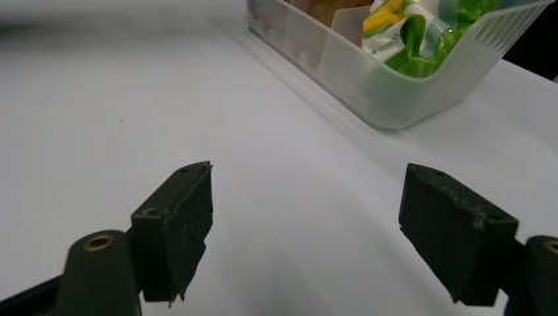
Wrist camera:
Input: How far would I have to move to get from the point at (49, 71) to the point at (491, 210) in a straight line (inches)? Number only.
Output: 11.8
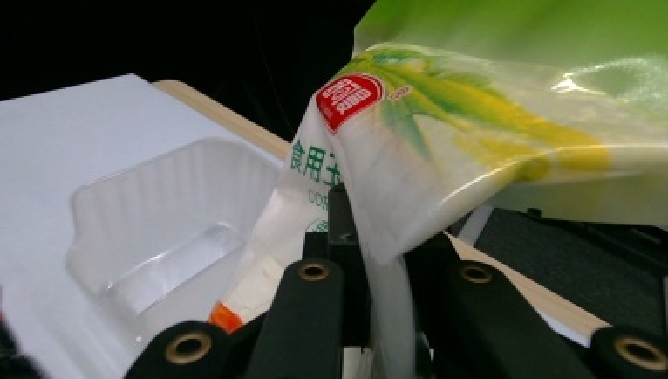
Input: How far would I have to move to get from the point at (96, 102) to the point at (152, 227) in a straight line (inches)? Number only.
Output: 11.1
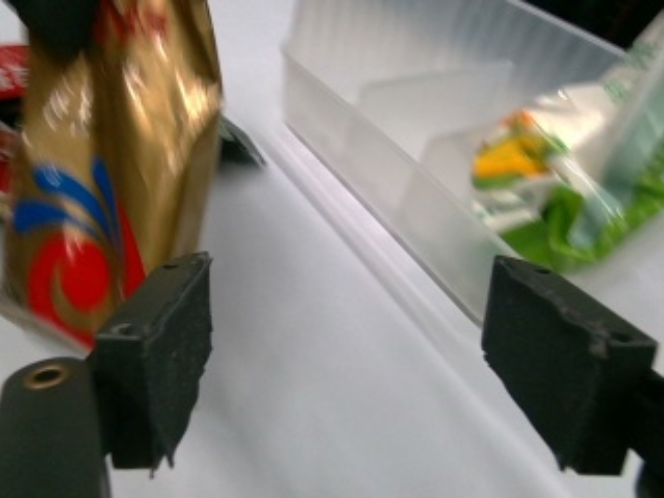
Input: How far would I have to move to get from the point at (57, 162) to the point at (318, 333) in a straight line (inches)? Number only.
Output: 4.8
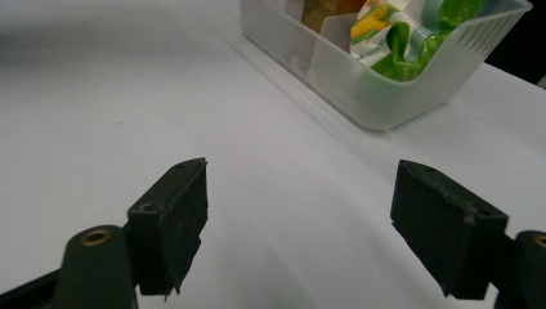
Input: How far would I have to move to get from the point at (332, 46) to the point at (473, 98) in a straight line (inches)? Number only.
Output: 7.0
